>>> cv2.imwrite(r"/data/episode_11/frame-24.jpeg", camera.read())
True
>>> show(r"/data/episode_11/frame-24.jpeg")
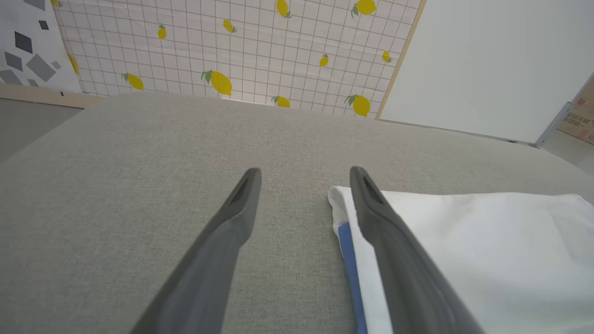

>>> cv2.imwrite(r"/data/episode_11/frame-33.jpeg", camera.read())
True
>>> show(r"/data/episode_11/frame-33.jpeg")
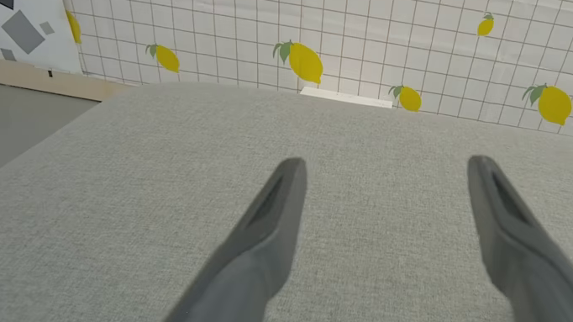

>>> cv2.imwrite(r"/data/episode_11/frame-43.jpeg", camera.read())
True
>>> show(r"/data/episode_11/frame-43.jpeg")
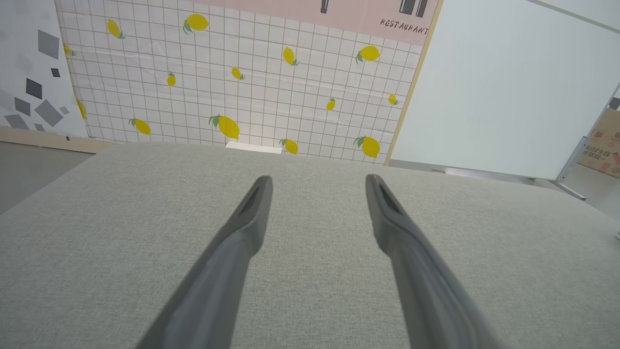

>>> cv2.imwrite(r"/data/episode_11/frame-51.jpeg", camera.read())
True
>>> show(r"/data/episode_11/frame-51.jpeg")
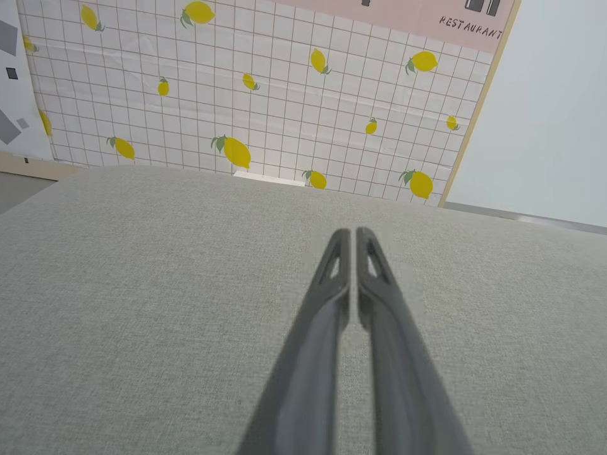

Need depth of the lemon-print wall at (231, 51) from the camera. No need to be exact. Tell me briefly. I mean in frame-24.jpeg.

It's roughly 82 cm from the lens.

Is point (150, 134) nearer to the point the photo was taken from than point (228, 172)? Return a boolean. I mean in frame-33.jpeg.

false

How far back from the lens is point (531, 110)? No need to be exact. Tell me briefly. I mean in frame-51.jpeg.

92 cm or so.

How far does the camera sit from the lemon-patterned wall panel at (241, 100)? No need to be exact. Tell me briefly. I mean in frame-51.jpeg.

Estimated at 87 cm.

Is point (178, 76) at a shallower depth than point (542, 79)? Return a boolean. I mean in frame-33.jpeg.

false

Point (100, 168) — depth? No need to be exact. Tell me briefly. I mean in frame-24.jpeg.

About 24 cm from the camera.

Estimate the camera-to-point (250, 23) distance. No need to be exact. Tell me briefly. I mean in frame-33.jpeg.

It's 93 cm away.

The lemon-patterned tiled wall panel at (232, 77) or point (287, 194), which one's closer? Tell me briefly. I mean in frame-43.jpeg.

It looks like point (287, 194) is nearer.

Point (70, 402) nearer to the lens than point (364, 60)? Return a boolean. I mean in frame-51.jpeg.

true

